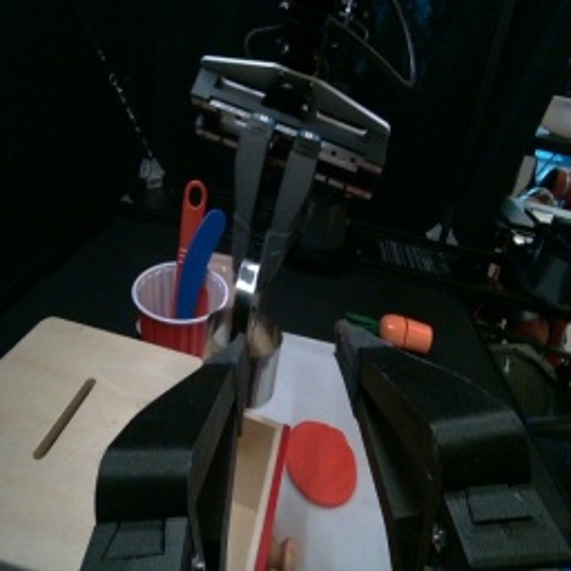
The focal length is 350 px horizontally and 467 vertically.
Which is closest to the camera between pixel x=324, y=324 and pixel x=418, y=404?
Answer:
pixel x=418, y=404
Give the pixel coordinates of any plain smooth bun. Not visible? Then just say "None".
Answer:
None
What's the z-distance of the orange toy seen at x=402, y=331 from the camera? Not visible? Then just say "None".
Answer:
521 mm
